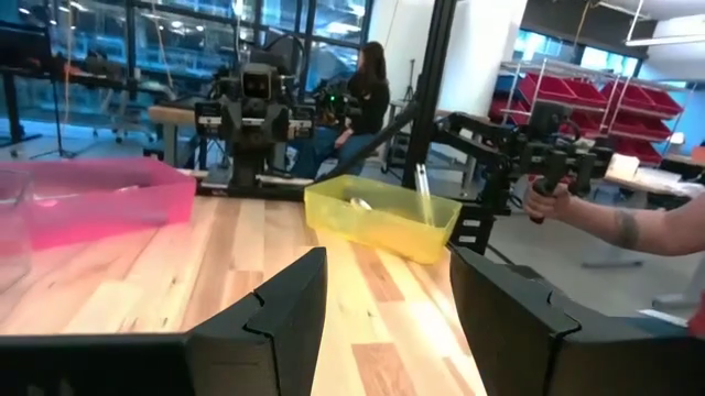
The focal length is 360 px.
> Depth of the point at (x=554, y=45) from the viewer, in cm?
Estimated at 445.4 cm.
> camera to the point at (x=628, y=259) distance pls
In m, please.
I'd say 3.209 m.
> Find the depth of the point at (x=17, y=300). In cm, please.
34.6 cm.
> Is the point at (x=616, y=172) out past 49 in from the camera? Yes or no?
Yes
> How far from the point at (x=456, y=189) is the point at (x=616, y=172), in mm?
It's about 1630 mm.
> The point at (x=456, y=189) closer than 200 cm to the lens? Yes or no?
No
